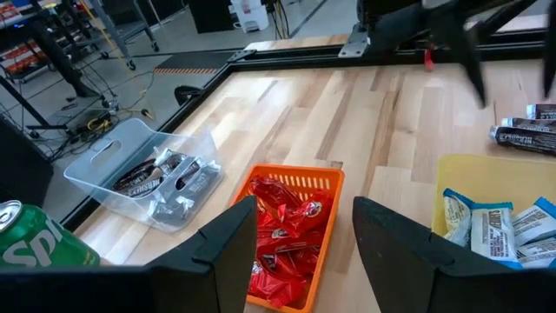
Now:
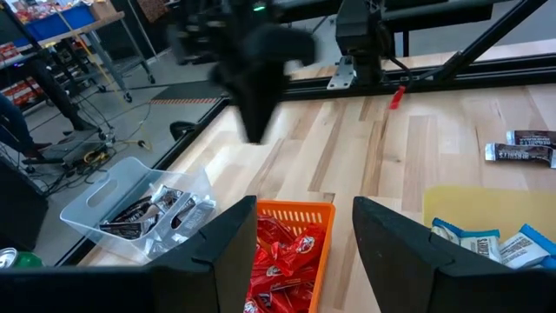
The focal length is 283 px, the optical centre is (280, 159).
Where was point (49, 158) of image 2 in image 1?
[52, 124]
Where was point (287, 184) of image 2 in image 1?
[295, 151]
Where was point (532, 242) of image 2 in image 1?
[547, 215]
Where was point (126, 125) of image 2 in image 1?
[129, 93]
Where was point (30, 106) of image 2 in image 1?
[32, 71]
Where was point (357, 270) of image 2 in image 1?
hidden
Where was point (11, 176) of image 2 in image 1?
[15, 139]
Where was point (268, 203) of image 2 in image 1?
[275, 167]
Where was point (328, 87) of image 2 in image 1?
[340, 55]
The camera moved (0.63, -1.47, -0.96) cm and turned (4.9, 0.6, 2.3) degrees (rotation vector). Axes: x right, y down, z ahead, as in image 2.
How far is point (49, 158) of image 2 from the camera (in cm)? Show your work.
In image 1: (52, 124)
Lens distortion: small
With the camera's turn undone = (52, 124) rotated by (-4.9, -0.6, -2.3) degrees = (48, 157)
Disparity in x = 48 - 49 = -1 px, too small to triangulate
Estimated depth ≈ 299.5 cm
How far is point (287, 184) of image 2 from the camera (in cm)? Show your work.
In image 1: (295, 151)
Lens distortion: small
With the camera's turn undone = (295, 151) rotated by (-4.9, -0.6, -2.3) degrees = (292, 175)
Disparity in y = 175 - 184 = -9 px, too small to triangulate
Estimated depth ≈ 44.3 cm
